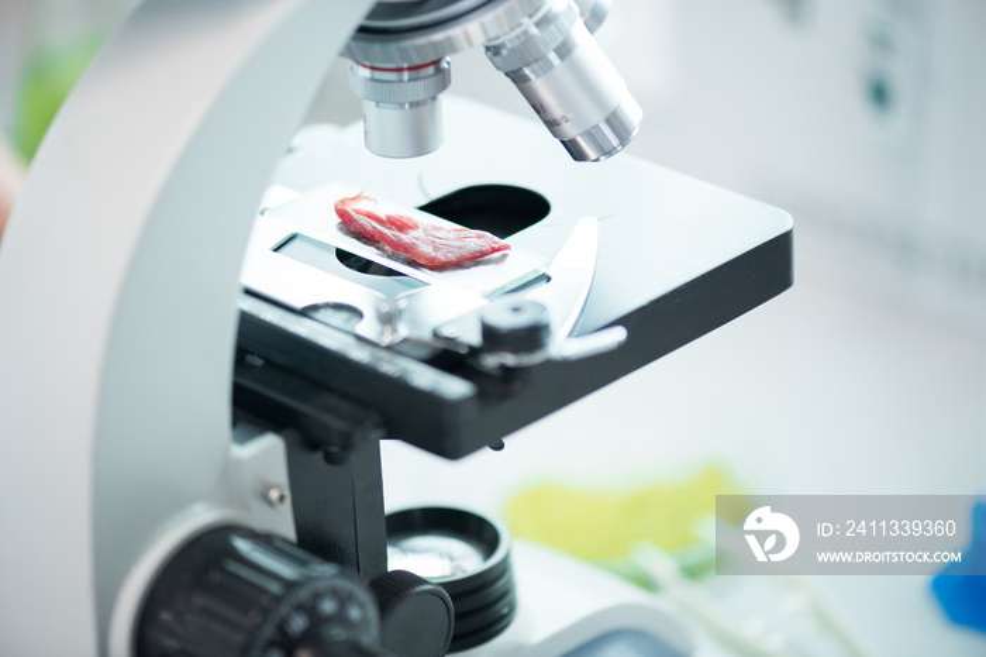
The object referred to as the slice of raw meat is roughly 0.043 meters long.
The breadth of the objective lens @ (402, 106) is about 0.021 meters.
The actual distance between the slice of raw meat @ (416, 234) and the objective lens @ (402, 106) is close to 0.046 meters.
